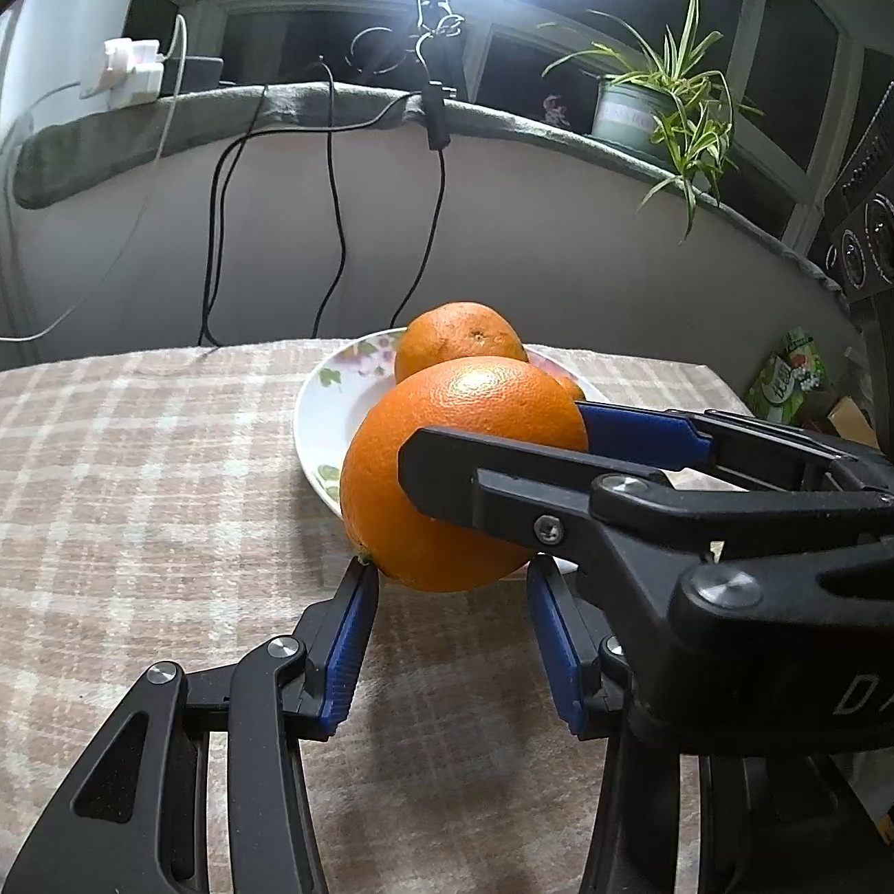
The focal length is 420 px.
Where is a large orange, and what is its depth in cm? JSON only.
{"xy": [455, 330], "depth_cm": 20.1}
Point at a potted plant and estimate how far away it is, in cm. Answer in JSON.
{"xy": [681, 135], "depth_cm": 26.7}
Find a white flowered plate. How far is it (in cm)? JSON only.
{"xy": [337, 395], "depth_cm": 20.8}
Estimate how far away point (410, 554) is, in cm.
9.8
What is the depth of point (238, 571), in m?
0.15
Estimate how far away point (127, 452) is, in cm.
17.9
